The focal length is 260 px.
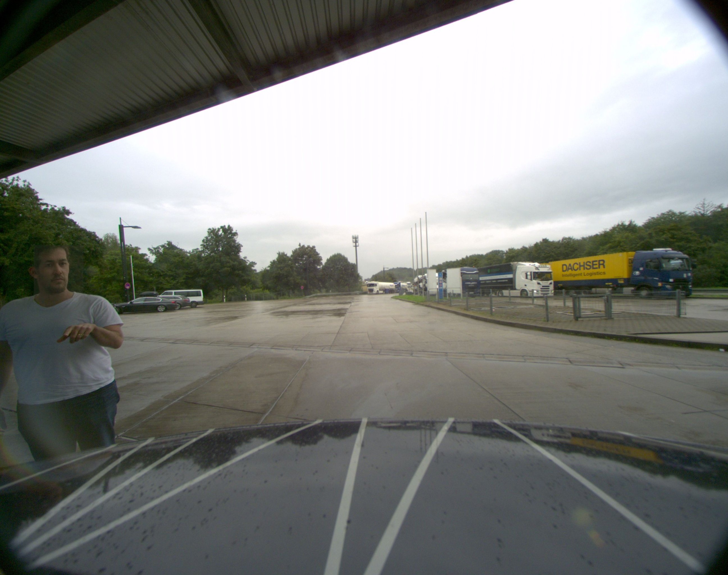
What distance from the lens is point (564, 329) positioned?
805 cm

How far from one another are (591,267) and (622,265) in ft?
8.76

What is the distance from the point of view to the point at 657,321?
28.3ft

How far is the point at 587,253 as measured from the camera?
42145 millimetres

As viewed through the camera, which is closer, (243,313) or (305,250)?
(243,313)

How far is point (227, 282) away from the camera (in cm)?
4483

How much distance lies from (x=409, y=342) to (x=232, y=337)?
250 inches

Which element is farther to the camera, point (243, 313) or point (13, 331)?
point (243, 313)

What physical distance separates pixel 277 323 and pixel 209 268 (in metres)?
34.9

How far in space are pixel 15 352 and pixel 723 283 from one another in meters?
53.1

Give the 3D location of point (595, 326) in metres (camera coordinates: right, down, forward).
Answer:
(7.43, 1.16, 8.27)

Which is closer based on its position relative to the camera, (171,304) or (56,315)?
(56,315)

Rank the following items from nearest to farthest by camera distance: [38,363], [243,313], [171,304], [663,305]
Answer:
[38,363], [663,305], [243,313], [171,304]

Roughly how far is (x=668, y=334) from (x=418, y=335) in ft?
21.5

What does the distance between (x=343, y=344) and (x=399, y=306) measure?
553 inches

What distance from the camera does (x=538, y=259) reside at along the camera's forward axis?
51.3 metres

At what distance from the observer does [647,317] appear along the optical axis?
31.4 feet

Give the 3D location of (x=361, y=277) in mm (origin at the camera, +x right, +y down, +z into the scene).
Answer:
(-1097, -3565, 72443)

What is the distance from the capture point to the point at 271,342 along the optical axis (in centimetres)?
809

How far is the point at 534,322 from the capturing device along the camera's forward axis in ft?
30.8

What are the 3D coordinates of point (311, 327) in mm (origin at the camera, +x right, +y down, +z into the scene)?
(-2363, 1624, 11128)

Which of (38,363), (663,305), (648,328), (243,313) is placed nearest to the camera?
(38,363)

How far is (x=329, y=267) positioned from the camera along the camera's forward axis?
213 feet
